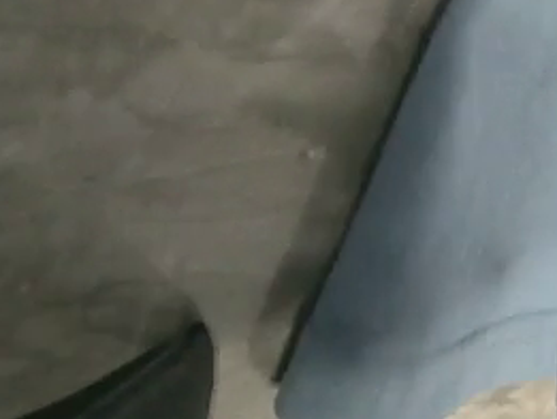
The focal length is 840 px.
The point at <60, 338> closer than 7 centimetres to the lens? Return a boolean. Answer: False
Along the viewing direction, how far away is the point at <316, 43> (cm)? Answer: 12.0 centimetres
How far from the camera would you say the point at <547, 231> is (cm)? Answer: 16.9 centimetres
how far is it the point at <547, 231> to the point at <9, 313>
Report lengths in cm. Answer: 10.3 centimetres
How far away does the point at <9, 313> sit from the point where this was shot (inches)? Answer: 5.1 inches
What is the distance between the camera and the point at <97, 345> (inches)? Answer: 5.6 inches
